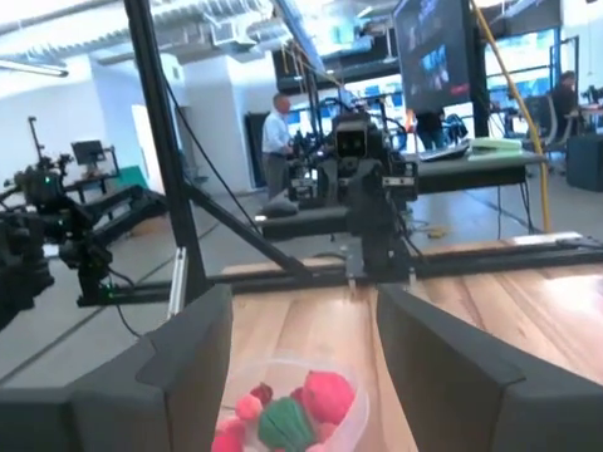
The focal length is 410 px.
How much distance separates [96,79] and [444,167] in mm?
5348

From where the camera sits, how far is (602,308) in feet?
1.85

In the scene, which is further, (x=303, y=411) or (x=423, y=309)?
(x=303, y=411)

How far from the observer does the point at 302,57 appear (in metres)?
5.08

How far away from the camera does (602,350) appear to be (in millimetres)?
473

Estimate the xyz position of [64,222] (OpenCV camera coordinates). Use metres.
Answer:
(-0.486, -0.007, 0.800)

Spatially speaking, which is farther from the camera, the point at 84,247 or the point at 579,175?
the point at 579,175

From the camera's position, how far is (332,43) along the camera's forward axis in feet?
16.35

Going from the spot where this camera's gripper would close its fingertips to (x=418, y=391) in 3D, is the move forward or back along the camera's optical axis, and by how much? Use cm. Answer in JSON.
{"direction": "back", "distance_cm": 2.4}

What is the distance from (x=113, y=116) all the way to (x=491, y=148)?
5278 millimetres

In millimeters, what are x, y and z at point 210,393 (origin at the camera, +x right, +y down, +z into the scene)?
(-19, 34, 81)

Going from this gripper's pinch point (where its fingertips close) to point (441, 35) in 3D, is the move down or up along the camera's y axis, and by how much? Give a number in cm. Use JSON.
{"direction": "up", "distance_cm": 48.8}

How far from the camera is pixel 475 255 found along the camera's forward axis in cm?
77.6

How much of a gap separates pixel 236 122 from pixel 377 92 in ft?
5.96

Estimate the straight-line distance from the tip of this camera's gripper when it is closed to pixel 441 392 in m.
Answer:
0.04

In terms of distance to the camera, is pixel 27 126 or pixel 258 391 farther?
pixel 27 126

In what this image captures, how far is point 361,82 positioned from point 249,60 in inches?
56.11

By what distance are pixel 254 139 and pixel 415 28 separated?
4.20 metres

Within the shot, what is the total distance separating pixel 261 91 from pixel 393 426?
17.027ft

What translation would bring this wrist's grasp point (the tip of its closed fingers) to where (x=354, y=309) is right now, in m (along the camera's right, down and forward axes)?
(0.082, 0.115, 0.553)

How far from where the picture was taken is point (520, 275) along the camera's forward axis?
0.70 metres

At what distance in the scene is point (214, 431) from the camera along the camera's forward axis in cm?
8.6

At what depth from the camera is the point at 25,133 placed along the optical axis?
4.95 metres

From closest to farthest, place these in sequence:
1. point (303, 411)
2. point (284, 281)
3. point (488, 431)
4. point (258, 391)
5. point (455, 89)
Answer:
point (488, 431), point (303, 411), point (258, 391), point (284, 281), point (455, 89)

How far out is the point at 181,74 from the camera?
16.617ft

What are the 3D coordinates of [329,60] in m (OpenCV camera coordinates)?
(0.334, -2.019, 5.018)

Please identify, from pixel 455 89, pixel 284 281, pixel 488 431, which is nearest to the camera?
pixel 488 431
